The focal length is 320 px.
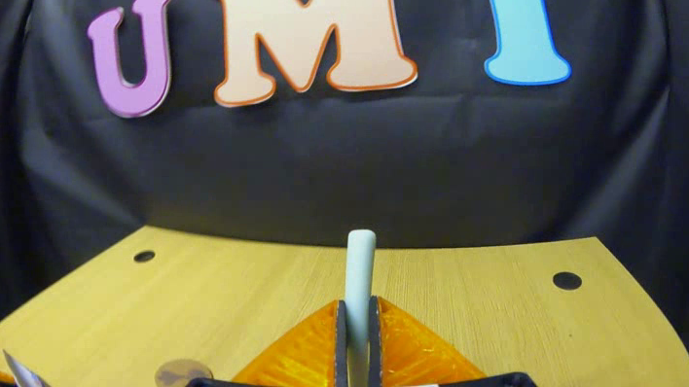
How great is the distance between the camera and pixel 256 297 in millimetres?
466

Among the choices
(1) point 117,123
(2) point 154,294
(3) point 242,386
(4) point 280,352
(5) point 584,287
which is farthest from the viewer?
(1) point 117,123

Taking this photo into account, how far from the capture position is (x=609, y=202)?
0.520 m

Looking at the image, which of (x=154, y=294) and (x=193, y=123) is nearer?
(x=154, y=294)

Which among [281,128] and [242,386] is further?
[281,128]

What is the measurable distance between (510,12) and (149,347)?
869mm

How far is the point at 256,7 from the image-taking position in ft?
1.515

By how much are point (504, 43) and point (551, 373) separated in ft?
1.957

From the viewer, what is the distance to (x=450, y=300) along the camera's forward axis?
0.430 meters

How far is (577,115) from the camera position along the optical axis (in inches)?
18.38

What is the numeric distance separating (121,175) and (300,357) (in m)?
0.704

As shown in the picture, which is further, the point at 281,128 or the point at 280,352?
the point at 281,128

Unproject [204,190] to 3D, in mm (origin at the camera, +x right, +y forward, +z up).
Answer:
(-300, 622, 4)

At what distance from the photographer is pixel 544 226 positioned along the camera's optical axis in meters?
0.566

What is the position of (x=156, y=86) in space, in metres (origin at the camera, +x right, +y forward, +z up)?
(-0.387, 0.512, 0.237)

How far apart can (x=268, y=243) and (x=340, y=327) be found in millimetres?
552

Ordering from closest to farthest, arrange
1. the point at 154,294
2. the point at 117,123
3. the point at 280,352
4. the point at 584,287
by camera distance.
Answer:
the point at 280,352
the point at 584,287
the point at 154,294
the point at 117,123

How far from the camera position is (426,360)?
89mm

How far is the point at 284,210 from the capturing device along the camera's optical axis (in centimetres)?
62.1

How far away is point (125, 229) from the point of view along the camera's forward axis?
644 mm

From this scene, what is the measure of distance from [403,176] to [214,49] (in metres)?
0.456

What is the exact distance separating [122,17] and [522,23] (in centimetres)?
82.1

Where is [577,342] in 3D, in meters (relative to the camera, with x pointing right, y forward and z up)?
(0.307, 0.283, -0.240)
